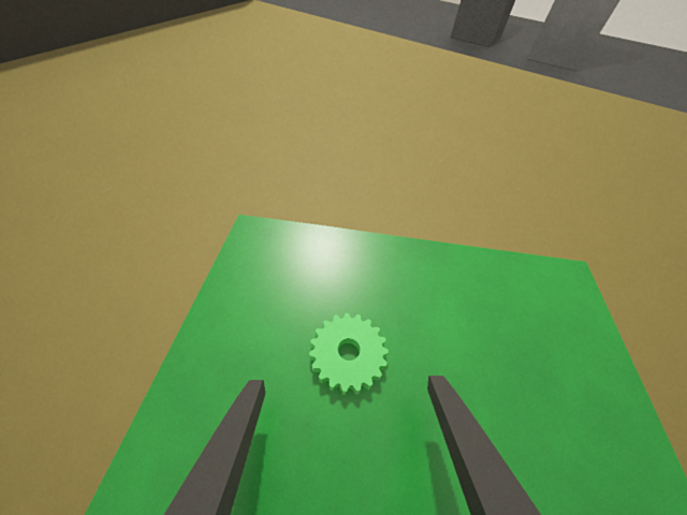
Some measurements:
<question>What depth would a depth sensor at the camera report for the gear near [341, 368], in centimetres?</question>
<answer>17.4 cm</answer>
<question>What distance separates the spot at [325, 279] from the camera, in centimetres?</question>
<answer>22.2 cm</answer>
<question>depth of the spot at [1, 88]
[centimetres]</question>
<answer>37.9 cm</answer>
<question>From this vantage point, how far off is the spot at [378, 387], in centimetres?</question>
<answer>17.6 cm</answer>
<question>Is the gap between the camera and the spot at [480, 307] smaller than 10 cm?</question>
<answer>no</answer>
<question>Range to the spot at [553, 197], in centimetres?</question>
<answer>29.8 cm</answer>
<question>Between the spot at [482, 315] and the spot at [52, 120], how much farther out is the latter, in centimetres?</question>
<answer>13.0 cm</answer>
